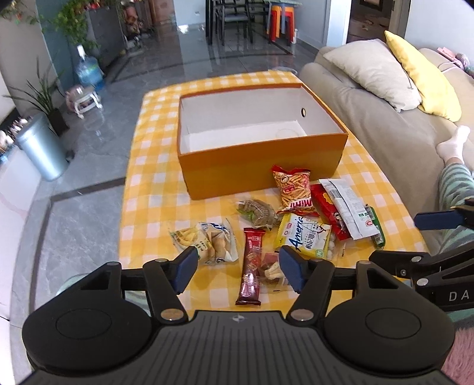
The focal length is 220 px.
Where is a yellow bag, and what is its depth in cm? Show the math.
Pixel: (305, 235)
Edges: (278, 228), (329, 241)
Span in the image = √((329 - 278)² + (241 - 228)²) = 53 px
Actual span ≈ 8.4 cm
Depth = focal length · actual span / span in the image = 220 · 8.4 / 53 = 34.9 cm
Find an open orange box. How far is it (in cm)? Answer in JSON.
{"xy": [261, 166], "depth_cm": 37.3}
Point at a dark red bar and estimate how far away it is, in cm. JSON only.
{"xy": [251, 266], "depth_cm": 32.1}
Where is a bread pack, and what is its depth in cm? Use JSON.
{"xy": [207, 240], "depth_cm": 29.4}
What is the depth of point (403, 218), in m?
0.369
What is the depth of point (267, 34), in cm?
259.3
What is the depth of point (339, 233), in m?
0.330
